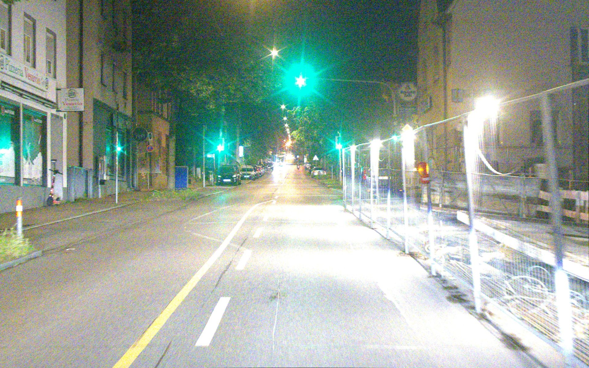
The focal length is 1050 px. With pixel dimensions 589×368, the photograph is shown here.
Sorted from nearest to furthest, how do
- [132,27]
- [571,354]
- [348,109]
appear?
[571,354] < [132,27] < [348,109]

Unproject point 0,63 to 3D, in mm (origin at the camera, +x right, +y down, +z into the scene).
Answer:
(-5004, -1987, 17992)

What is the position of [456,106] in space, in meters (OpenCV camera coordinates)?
(6.90, -3.07, 44.20)

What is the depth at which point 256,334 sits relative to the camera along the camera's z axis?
31.1ft

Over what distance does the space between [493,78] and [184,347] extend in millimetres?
35515

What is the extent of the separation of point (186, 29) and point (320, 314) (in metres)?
33.6

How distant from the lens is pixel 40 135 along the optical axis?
113 feet

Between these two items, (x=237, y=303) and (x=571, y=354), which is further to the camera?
(x=237, y=303)

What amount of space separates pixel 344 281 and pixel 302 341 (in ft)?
14.8

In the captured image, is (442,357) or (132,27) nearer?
(442,357)

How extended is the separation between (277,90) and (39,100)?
1746 centimetres

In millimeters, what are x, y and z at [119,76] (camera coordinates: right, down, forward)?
(-7944, -4711, 48180)

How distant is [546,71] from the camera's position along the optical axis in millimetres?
42564

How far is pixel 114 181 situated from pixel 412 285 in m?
33.0

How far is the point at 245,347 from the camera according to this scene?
8725mm

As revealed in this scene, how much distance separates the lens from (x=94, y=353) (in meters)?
8.65

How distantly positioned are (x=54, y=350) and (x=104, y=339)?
2.23ft

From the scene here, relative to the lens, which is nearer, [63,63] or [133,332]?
[133,332]

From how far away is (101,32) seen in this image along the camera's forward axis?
4451cm

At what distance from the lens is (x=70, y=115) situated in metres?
38.2

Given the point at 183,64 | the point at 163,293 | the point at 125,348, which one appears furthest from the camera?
the point at 183,64

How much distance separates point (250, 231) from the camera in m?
23.3

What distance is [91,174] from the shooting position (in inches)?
1672
